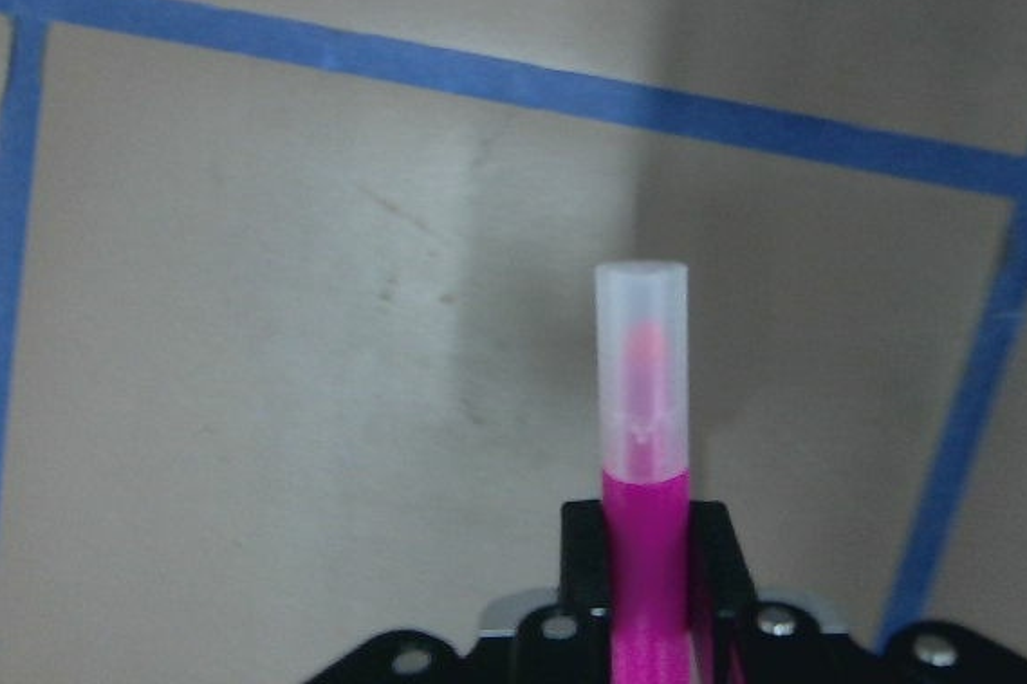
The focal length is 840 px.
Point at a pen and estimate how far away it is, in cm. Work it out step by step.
Location: (639, 295)
Opposite edges: (603, 474), (686, 471)
Size in pixels = sqrt((686 - 603)**2 + (474 - 471)**2) = 83 px
Physical size ~ 1.4 cm
Depth = focal length * physical size / size in pixels = 840 * 1.4 / 83 = 14.2 cm
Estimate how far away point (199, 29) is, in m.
0.183
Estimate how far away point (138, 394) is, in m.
0.196
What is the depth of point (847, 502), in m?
0.197
